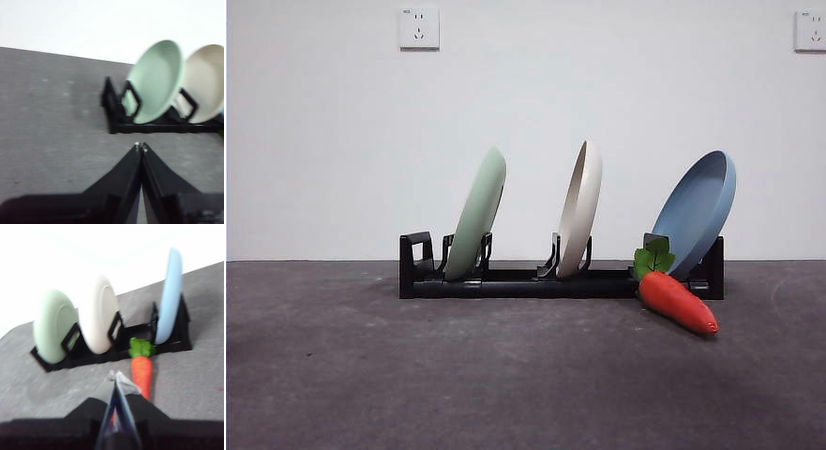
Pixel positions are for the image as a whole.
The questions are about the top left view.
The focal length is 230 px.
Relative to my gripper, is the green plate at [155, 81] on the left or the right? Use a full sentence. Aligning the TCP with the green plate at [155, 81] requires a shift to the right.
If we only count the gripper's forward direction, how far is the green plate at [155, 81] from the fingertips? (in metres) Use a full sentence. Along where the gripper points, the separation between its tips and the green plate at [155, 81] is 0.42 metres.
